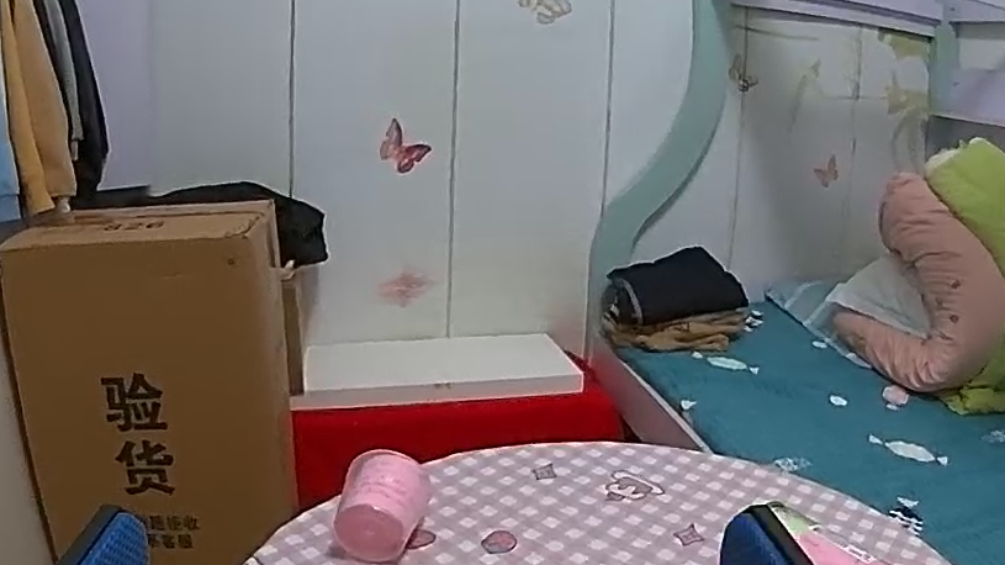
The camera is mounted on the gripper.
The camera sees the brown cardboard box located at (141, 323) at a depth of 112.1 centimeters.
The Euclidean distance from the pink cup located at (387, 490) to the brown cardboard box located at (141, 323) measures 72.0 centimeters.
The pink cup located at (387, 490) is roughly 6.2 centimeters across.
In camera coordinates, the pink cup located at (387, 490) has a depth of 54.9 centimeters.
